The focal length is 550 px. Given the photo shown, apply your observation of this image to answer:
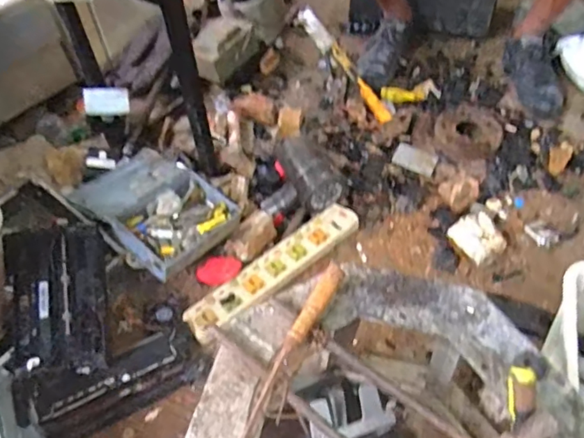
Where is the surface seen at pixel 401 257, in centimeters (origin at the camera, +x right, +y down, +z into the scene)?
(22.2, 7.9, 111.0)

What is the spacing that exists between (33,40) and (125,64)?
0.22 metres

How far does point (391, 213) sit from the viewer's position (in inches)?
46.44

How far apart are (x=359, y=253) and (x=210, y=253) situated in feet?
0.99

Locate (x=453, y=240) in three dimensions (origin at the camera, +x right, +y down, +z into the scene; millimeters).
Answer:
(325, 44, 1102)

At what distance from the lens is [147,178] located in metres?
1.12

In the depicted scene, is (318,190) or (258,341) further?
(318,190)

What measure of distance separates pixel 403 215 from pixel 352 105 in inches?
13.57

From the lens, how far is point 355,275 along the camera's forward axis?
690mm

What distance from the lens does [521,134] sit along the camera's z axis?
1269 mm

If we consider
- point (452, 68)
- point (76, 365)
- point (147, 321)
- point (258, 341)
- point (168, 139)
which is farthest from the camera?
point (452, 68)

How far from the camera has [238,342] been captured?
633 mm

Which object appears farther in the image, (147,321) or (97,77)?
(97,77)

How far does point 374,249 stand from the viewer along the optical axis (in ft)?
3.68

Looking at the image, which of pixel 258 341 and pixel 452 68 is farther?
pixel 452 68

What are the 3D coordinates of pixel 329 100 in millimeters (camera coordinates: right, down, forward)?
(98, -303, 1403)

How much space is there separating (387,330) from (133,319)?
0.48m

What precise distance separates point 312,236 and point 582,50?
33.16 inches

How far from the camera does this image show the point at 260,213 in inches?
44.72

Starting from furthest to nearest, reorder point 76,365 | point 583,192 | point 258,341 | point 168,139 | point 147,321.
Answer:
point 168,139
point 583,192
point 147,321
point 76,365
point 258,341

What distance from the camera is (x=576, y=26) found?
139.5cm

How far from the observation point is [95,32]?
1.35 metres

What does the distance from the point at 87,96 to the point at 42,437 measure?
0.76m
